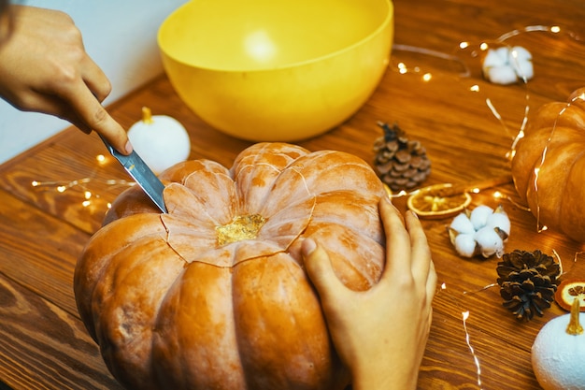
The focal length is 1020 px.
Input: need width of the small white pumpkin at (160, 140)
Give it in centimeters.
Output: It measures about 6.9 centimeters.
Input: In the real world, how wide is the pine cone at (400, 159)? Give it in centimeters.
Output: Somewhere near 5.7 centimeters.
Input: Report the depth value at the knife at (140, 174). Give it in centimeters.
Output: Approximately 92.2 centimeters.
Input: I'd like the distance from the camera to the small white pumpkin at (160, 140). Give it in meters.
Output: Estimated at 1.139 meters.
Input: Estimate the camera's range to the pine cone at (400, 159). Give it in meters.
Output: The camera is 1.108 meters from the pine cone at (400, 159).
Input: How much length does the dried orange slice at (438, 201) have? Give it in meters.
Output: 0.067 meters end to end.
